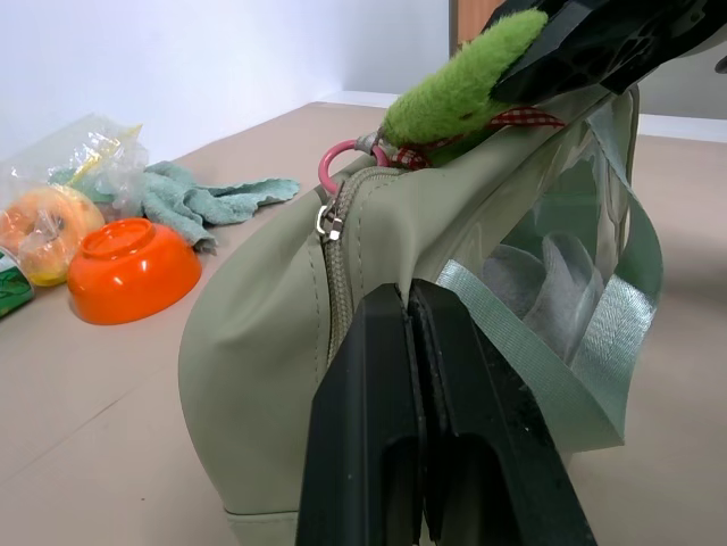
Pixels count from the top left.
distance between pixel [415, 179] and pixel [508, 176] (metres) = 0.033
distance between pixel [160, 224] and pixel [668, 51] (metres) = 0.373
distance between pixel [457, 162] and pixel [323, 279] (metres) = 0.049
pixel [415, 182] z distance from camera (metres) = 0.114
which farther pixel [415, 179] vs pixel [160, 224] = pixel [160, 224]
lens-to-pixel [508, 176] distance (metres) = 0.131
pixel [668, 51] vs pixel [323, 279] nearer camera = pixel [323, 279]
pixel [457, 162] depth value (metres) = 0.123
